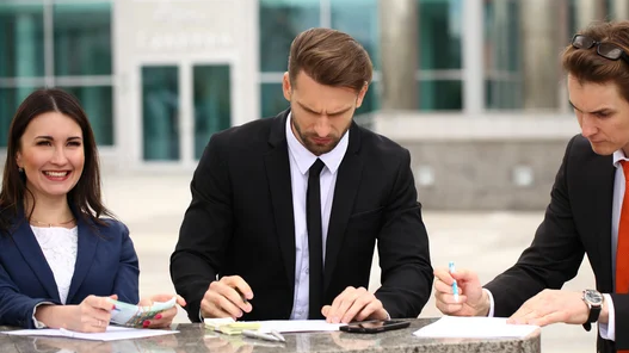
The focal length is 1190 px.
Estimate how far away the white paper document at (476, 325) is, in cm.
342.0
